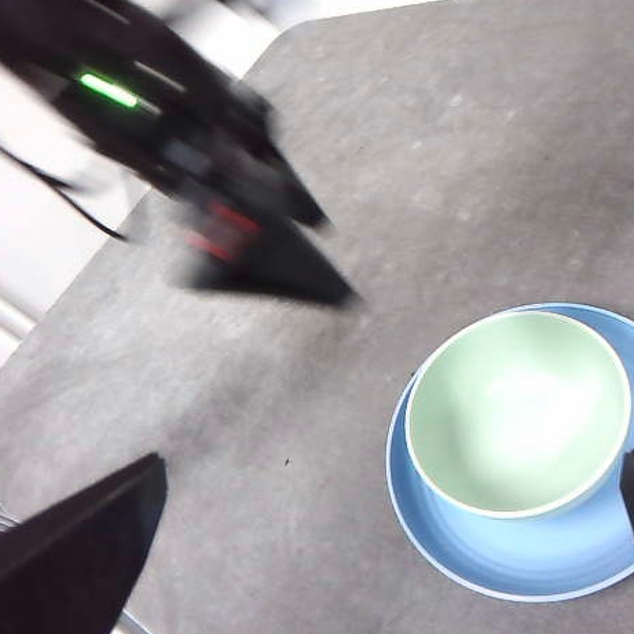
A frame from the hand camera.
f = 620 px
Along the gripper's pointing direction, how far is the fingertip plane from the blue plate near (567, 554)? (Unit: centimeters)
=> 18.2
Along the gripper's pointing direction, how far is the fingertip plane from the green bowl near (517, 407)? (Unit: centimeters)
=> 27.2
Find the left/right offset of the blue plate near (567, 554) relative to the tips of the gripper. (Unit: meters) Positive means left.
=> -0.100
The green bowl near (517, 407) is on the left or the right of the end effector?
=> right
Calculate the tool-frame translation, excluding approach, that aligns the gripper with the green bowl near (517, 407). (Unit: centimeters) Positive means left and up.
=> (-8.5, -13.7)
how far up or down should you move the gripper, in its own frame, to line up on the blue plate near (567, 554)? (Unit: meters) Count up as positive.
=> -0.183
